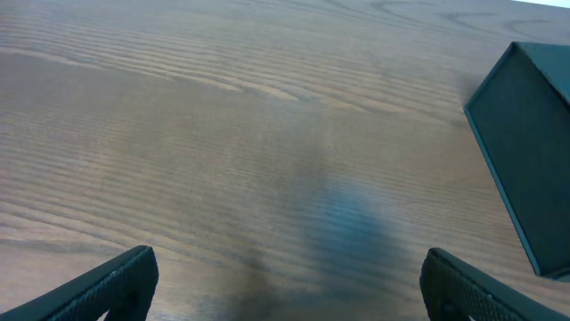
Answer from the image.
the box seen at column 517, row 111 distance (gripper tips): 258 mm
